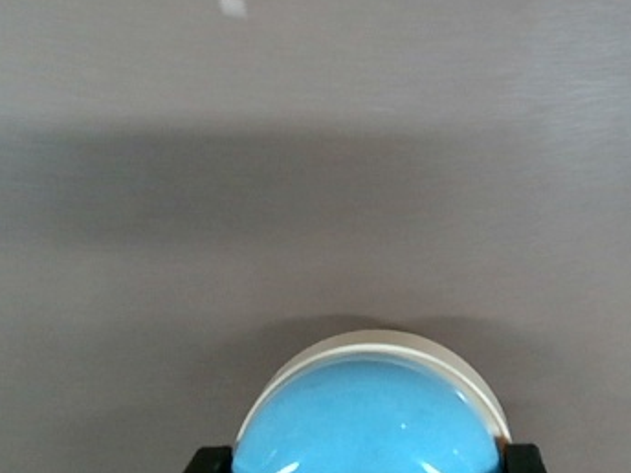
d_depth(point <545, 402>, point <239, 470>) (centimetres) = 4.4
depth at point <149, 59> (centimetres) = 18.7
spatial distance point <545, 402> to point <149, 59> (centimetres) = 13.7
point <248, 429> ↔ point <239, 470> distance (centimetres) = 0.8
